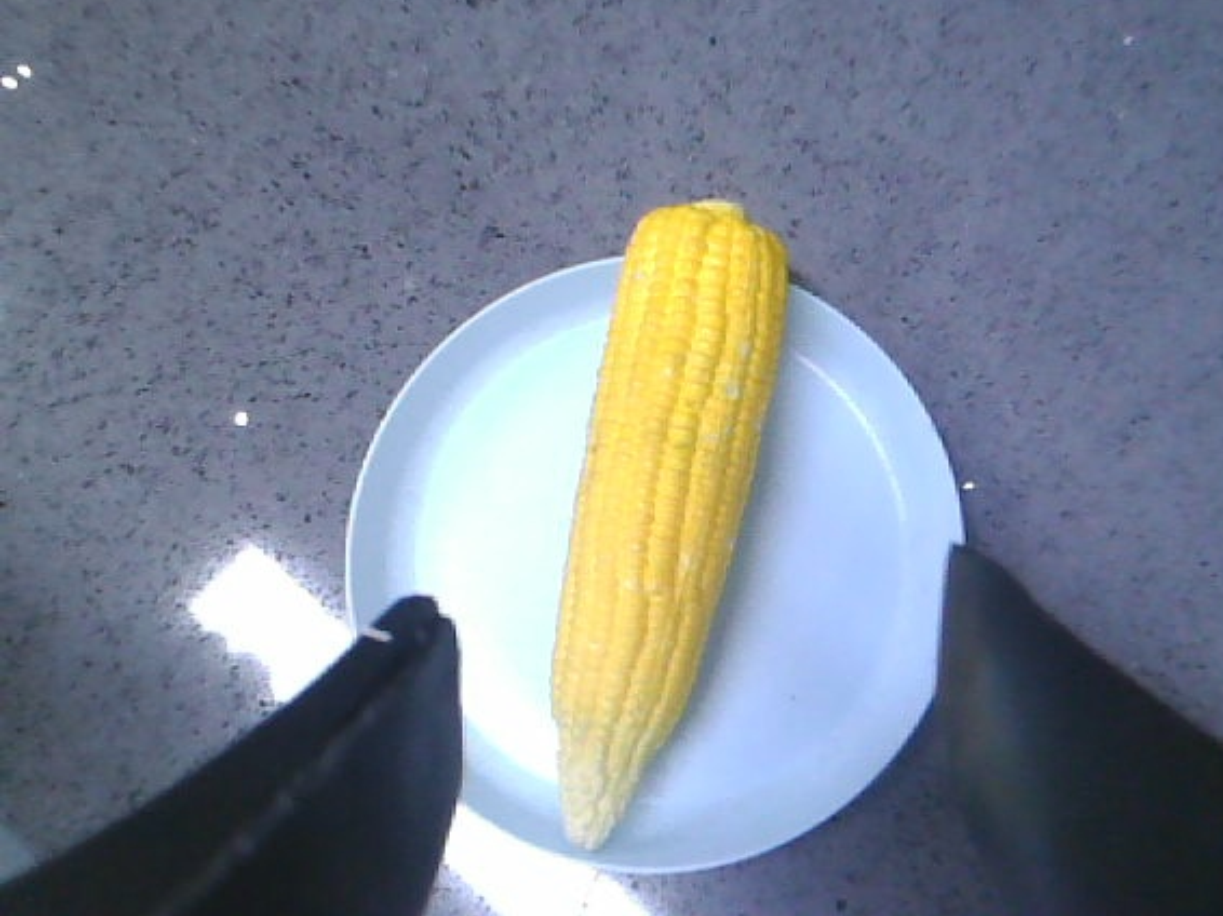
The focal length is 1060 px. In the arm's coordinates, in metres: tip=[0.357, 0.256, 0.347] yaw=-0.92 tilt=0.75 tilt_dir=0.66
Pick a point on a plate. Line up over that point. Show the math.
Plate: pixel (817, 668)
Going straight down, the gripper lands at: (718, 759)
Offset right in the image ~ 0.030 m
Offset up in the image ~ 0.025 m
Image right, in the arm's axes = (cos(yaw), sin(yaw)) = (cos(-0.92), sin(-0.92)) = (0.606, -0.796)
Image up, in the arm's axes = (-sin(yaw), cos(yaw)) = (0.796, 0.606)
Move = offset right * image right + offset up * image up = 0.030 * (0.606, -0.796) + 0.025 * (0.796, 0.606) = (0.038, -0.009) m
Target = tip + move = (0.357, 0.256) + (0.038, -0.009) = (0.395, 0.247) m
Length of the move = sqrt(0.038**2 + (-0.009)**2) = 0.039 m
Lined up already (within 0.02 m)? 0.039 >= 0.02, so no
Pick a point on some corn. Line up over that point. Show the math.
Corn: pixel (688, 368)
Going straight down, the gripper lands at: (718, 759)
Offset right in the image ~ -0.005 m
Offset up in the image ~ 0.098 m
Image right, in the arm's axes = (cos(yaw), sin(yaw)) = (cos(-0.92), sin(-0.92)) = (0.606, -0.796)
Image up, in the arm's axes = (-sin(yaw), cos(yaw)) = (0.796, 0.606)
Move = offset right * image right + offset up * image up = -0.005 * (0.606, -0.796) + 0.098 * (0.796, 0.606) = (0.075, 0.063) m
Target = tip + move = (0.357, 0.256) + (0.075, 0.063) = (0.432, 0.319) m
Length of the move = sqrt(0.075**2 + 0.063**2) = 0.098 m
Lined up already (within 0.02 m)? 0.098 >= 0.02, so no
